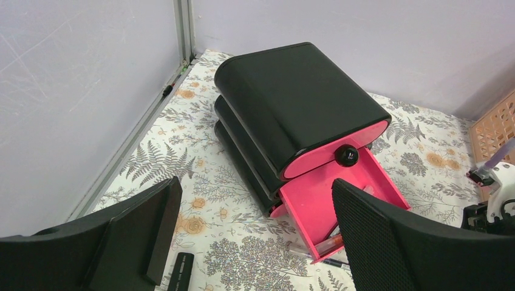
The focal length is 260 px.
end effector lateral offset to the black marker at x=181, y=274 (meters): 0.104 to the left
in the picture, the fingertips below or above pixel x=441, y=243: above
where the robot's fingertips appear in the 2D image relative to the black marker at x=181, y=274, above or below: above
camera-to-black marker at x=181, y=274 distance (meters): 0.357
